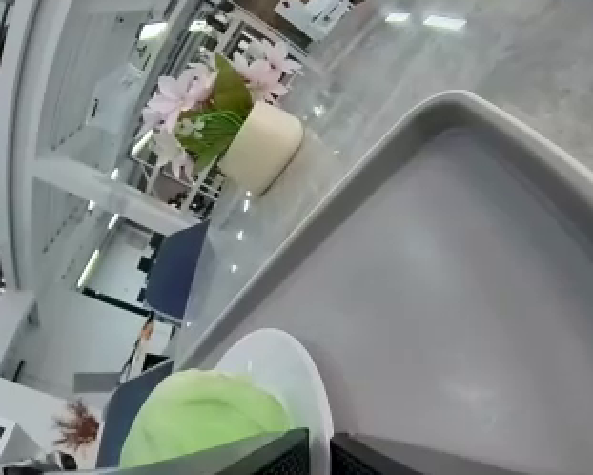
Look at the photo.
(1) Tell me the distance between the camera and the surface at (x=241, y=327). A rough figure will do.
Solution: The camera is 24 centimeters from the surface at (x=241, y=327).
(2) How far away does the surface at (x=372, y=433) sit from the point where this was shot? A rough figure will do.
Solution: It's 10 centimeters away.
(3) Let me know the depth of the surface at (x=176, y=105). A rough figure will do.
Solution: 33 centimeters.
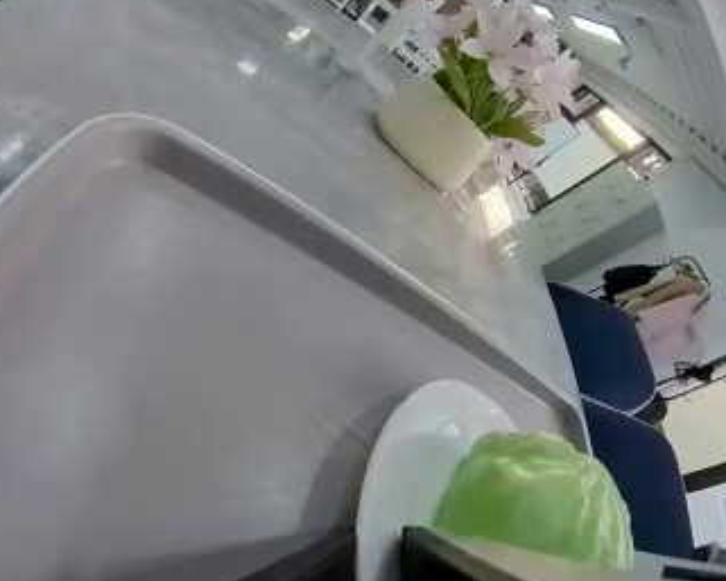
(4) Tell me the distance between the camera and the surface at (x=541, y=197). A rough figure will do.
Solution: The camera is 428 centimeters from the surface at (x=541, y=197).
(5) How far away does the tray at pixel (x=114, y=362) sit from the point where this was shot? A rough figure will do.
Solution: It's 9 centimeters away.
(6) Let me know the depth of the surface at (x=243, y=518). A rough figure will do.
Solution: 9 centimeters.
